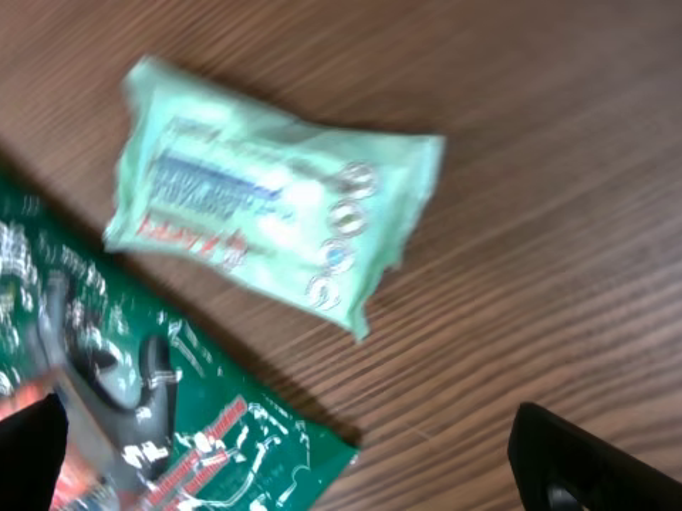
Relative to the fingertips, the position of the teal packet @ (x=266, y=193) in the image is higher.
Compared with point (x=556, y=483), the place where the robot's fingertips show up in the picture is higher.
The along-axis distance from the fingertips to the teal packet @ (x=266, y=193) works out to 9.4 cm.
